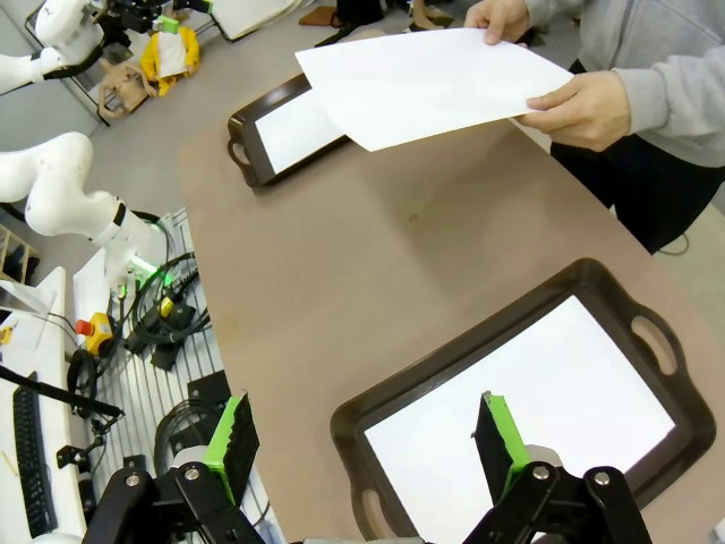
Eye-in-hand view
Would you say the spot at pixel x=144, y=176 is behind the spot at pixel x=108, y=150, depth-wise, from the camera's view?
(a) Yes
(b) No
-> (b)
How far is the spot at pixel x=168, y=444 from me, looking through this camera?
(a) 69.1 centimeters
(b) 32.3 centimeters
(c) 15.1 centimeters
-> (a)
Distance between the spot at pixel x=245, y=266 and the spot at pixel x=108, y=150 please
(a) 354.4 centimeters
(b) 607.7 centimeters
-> (a)
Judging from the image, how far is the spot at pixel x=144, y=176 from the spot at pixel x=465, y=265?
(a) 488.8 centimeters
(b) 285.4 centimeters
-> (b)
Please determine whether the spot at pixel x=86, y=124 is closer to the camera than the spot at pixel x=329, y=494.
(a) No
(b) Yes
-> (a)
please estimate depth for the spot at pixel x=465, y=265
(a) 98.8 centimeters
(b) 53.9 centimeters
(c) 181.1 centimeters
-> (b)
